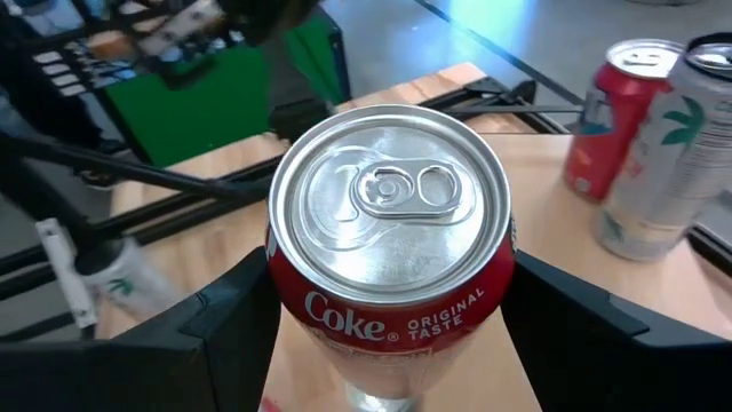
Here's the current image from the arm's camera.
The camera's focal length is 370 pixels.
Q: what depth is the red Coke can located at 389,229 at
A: about 7.9 centimetres
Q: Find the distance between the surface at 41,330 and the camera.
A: about 154.5 centimetres
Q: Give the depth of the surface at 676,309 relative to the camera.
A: about 25.8 centimetres
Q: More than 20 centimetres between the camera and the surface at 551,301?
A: no
